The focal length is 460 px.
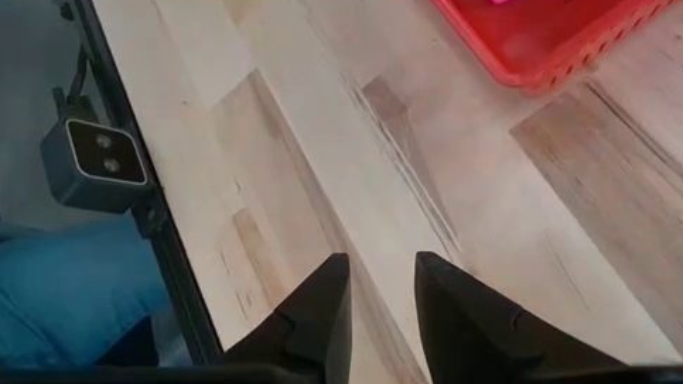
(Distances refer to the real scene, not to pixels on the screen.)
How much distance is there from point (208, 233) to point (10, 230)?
0.962 m

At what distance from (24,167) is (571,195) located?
2.232 meters

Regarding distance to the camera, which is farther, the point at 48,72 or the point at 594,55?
the point at 48,72

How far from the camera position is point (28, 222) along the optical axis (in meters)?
1.827

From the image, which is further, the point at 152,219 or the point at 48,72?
the point at 48,72

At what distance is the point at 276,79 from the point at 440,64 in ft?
0.313

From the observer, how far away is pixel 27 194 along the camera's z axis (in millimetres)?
1869

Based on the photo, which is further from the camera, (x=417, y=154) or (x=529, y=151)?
(x=417, y=154)

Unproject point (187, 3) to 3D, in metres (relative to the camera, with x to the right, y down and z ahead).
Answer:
(-0.104, -0.127, 0.311)

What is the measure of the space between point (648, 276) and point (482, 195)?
6.8cm

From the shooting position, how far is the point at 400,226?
0.705 feet

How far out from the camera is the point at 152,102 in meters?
0.310

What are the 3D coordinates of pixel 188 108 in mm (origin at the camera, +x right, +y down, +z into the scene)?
(-97, -53, 293)

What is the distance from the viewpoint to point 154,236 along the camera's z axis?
285mm

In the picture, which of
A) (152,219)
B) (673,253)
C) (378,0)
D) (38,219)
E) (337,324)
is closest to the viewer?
(337,324)

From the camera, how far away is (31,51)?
2.060m

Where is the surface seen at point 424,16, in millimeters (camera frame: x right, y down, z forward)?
(42, -88, 228)

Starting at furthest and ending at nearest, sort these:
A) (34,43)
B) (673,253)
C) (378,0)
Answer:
(34,43) → (378,0) → (673,253)

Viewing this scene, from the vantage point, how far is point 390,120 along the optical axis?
0.227 m

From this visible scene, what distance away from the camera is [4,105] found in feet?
6.839

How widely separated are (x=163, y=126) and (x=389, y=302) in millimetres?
190

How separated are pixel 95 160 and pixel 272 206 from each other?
0.346 feet

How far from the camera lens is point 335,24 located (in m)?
0.252
